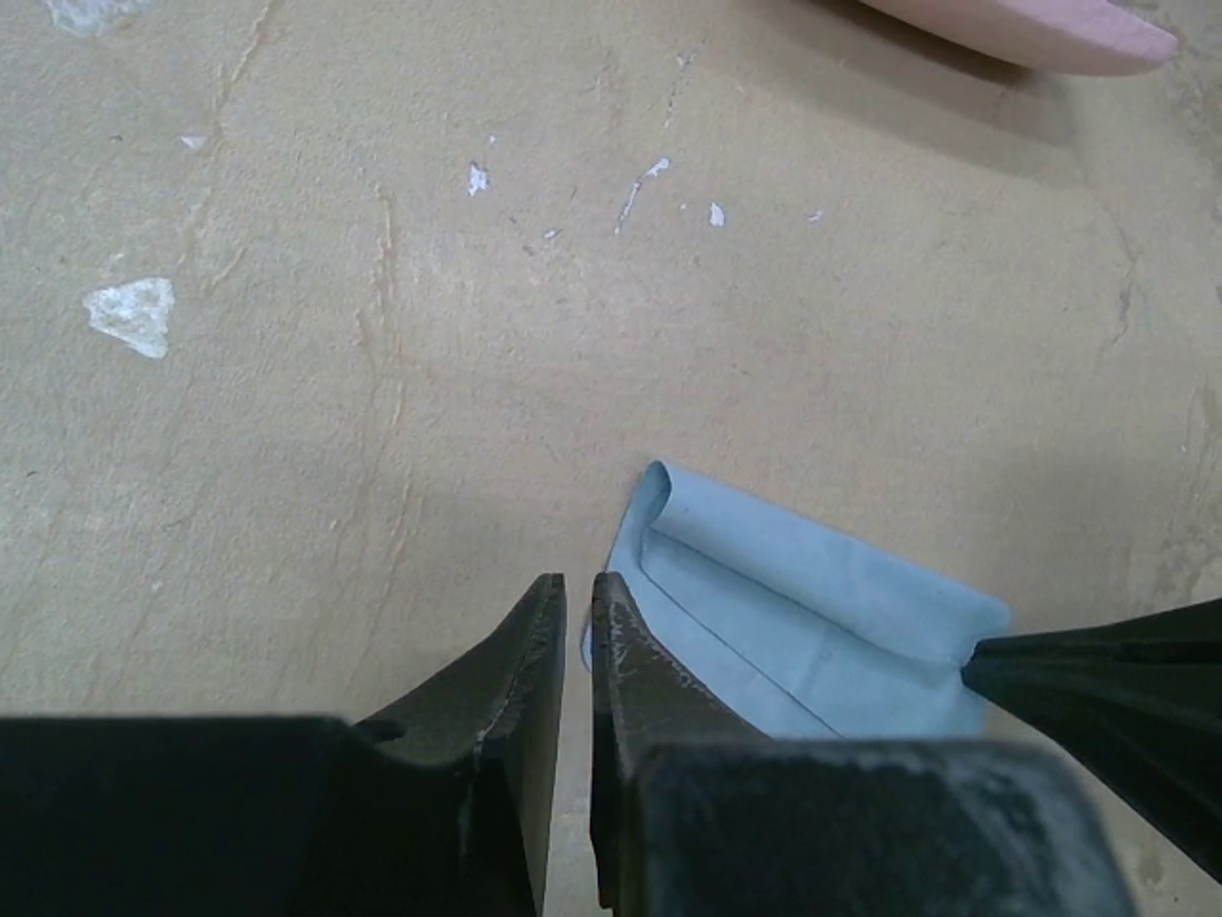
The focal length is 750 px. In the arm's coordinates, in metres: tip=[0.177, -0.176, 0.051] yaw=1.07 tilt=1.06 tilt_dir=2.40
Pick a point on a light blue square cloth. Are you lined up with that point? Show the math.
Light blue square cloth: pixel (802, 612)
Where the gripper would land, going straight down: (524, 591)
Offset right in the picture ≈ 0.083 m
Offset up in the picture ≈ -0.005 m
Picture right, in the arm's axes = (cos(yaw), sin(yaw)) = (cos(1.07), sin(1.07)) = (0.480, 0.877)
Picture up, in the arm's axes = (-sin(yaw), cos(yaw)) = (-0.877, 0.480)
Move = offset right × picture right + offset up × picture up = 0.083 × (0.480, 0.877) + (-0.005) × (-0.877, 0.480) = (0.044, 0.070) m
New position = tip + move = (0.177, -0.176) + (0.044, 0.070) = (0.221, -0.106) m
Length of the move = √(0.044² + 0.070²) = 0.083 m
Lined up (within 0.02 m)? 0.083 ≥ 0.02, so no
